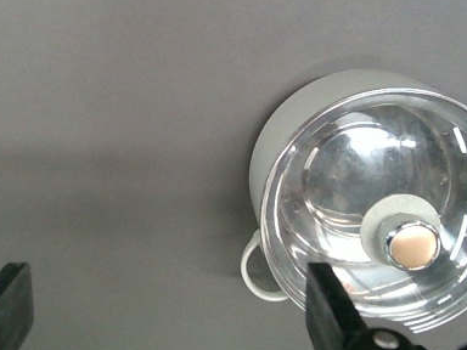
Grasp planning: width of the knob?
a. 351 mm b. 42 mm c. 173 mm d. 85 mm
b
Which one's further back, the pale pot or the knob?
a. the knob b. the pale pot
b
